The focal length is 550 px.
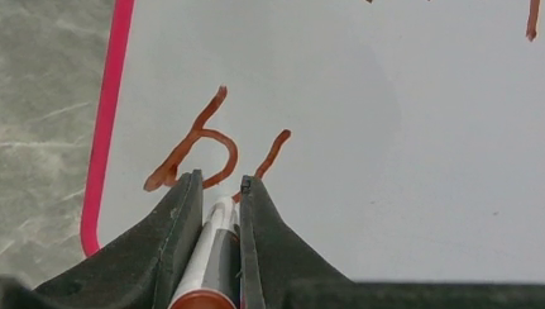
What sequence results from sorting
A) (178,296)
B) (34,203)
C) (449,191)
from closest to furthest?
(178,296) < (449,191) < (34,203)

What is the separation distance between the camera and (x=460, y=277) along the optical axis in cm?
21.6

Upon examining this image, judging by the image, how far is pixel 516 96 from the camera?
198 mm

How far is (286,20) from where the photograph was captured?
0.599ft

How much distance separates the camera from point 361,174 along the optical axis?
0.661 feet

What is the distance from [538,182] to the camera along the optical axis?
20.9 centimetres

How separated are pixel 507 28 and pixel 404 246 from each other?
0.086 meters

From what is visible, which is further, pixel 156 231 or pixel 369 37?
pixel 369 37

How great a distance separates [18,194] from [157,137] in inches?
3.43

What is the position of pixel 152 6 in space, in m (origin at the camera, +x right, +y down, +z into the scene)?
(-0.040, -0.049, 0.176)

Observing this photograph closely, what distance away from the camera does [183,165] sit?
0.194m

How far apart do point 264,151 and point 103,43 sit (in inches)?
5.21

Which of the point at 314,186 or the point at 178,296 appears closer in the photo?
the point at 178,296

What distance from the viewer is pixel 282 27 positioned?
183 millimetres

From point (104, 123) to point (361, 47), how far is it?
92mm

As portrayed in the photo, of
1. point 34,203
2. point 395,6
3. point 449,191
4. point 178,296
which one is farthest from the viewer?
point 34,203

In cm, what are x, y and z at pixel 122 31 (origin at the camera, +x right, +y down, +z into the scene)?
(-5.0, -4.1, 17.7)

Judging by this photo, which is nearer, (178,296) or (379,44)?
(178,296)

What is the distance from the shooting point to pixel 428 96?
195 mm

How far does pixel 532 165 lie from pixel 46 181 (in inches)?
7.86

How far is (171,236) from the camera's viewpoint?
10.0cm

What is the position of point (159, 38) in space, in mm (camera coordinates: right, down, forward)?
(-38, -39, 180)

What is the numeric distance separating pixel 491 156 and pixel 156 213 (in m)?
0.137
